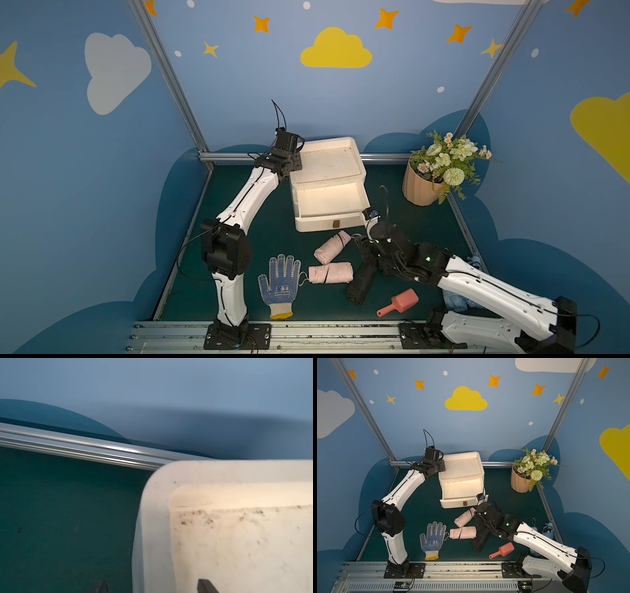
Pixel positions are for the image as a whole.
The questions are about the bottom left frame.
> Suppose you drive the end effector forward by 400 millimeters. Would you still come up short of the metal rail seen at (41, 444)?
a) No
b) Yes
a
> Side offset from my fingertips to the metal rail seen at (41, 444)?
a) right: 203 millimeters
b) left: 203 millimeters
b
